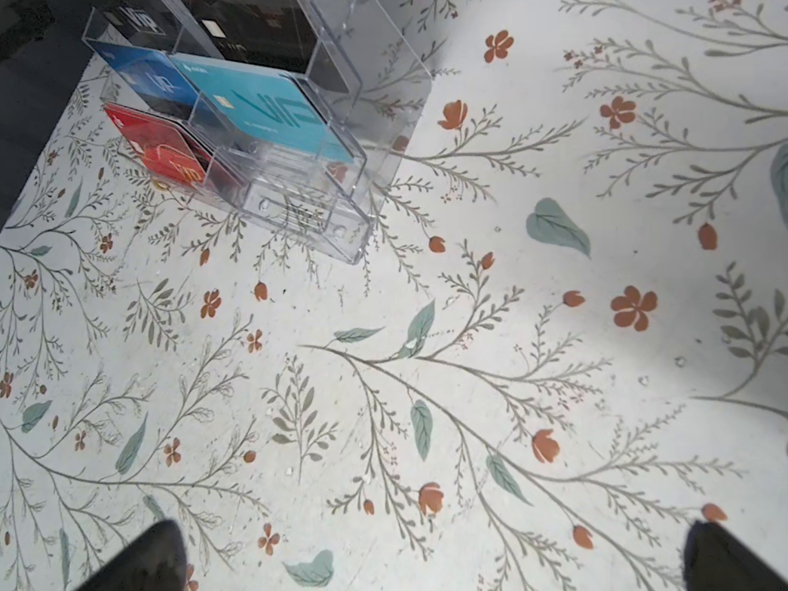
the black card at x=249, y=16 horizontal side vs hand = left
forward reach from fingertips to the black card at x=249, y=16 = 7.2 in
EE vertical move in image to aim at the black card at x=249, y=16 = up
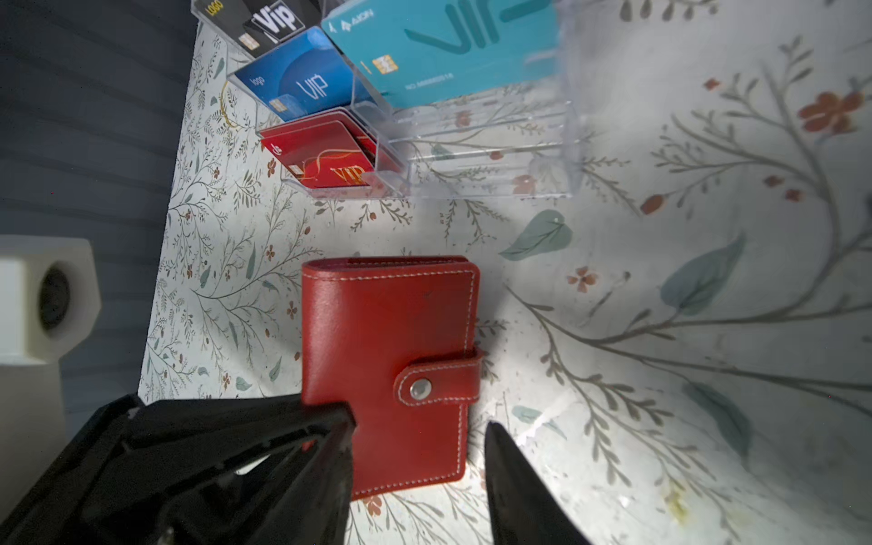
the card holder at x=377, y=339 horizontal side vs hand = left
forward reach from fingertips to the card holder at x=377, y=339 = 1.5 in
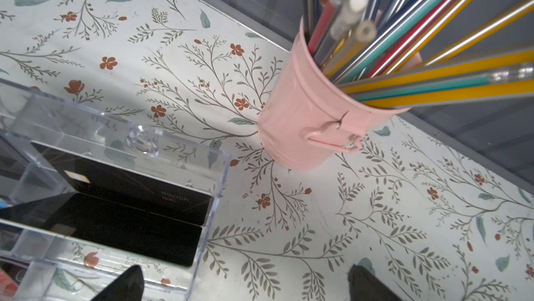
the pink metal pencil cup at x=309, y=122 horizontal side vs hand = right
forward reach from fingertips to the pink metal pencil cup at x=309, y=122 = 3.5 in
